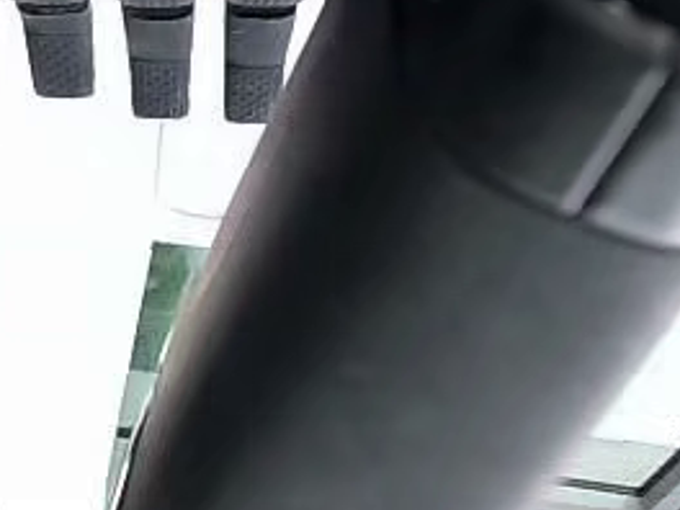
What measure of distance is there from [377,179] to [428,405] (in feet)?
0.065

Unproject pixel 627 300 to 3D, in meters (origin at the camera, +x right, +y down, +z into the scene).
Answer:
(0.020, 0.003, 0.059)

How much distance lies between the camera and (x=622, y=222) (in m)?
0.055

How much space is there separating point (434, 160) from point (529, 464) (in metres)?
0.029

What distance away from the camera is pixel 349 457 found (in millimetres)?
71

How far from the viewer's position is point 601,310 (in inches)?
2.35

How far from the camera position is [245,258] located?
68 mm

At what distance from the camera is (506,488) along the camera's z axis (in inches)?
2.80

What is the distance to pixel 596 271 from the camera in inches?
2.26

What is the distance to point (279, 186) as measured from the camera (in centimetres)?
6.4

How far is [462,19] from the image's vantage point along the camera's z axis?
5.0cm

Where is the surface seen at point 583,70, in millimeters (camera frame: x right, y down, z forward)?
(15, -11, 49)

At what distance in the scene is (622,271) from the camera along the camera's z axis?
58 mm

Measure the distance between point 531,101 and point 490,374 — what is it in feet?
0.074

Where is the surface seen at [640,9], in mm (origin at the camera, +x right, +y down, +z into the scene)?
(18, -15, 49)
